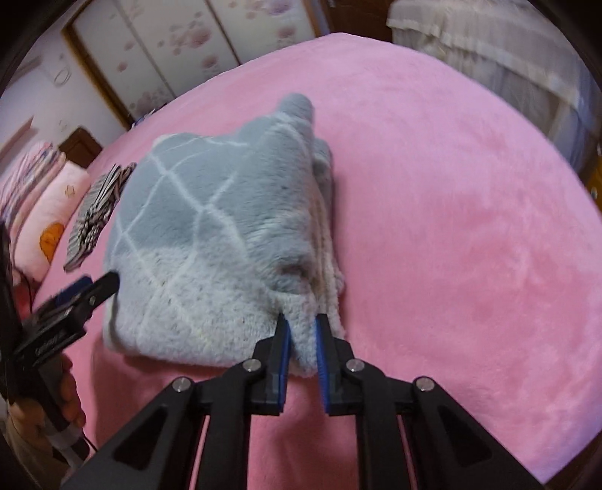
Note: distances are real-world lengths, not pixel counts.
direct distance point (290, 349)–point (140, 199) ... 160 mm
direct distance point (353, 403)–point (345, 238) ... 120 mm
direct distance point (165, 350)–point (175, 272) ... 50 mm
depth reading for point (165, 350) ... 119 mm
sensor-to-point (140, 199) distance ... 147 mm
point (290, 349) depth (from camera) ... 98 mm
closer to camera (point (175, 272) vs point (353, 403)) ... point (353, 403)
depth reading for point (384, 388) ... 63 mm
